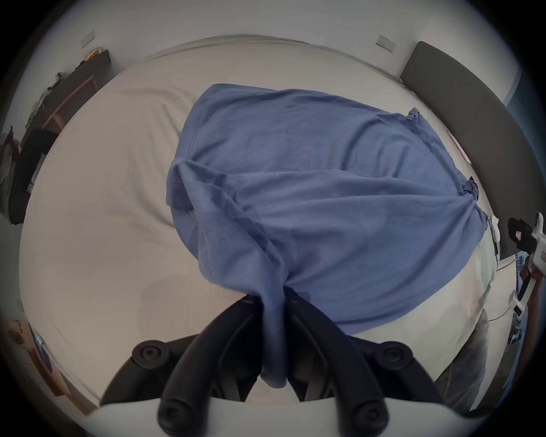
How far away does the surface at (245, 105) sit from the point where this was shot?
0.185 meters, roughly.
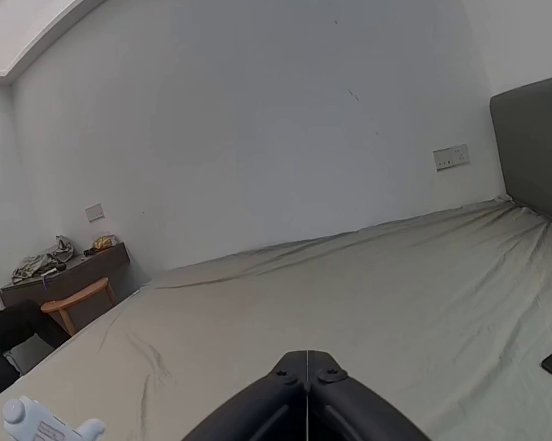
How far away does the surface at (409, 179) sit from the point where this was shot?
1.416 meters, roughly.
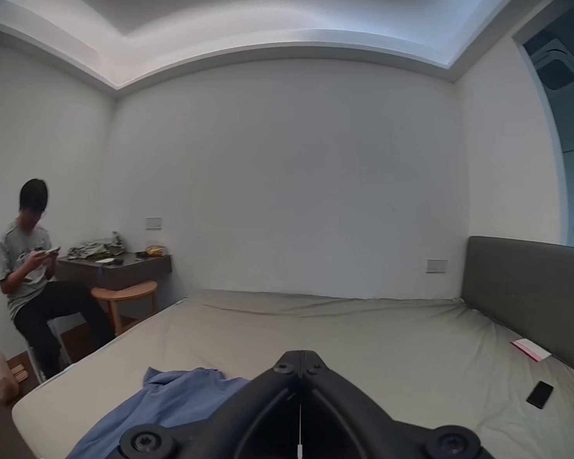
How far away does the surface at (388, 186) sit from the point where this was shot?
1.383 meters, roughly.
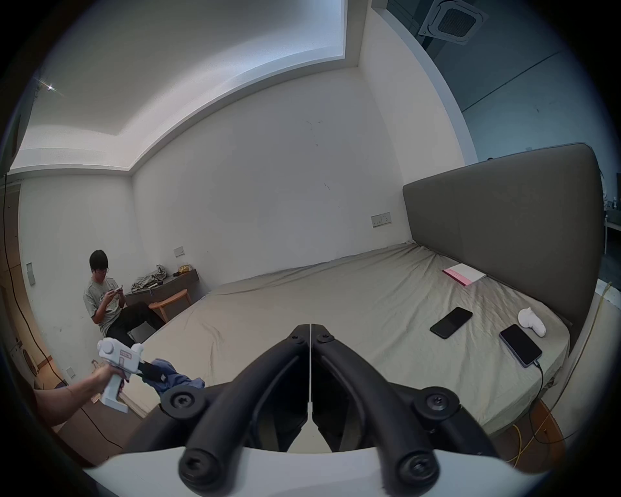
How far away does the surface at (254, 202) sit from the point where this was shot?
1.606 meters, roughly.
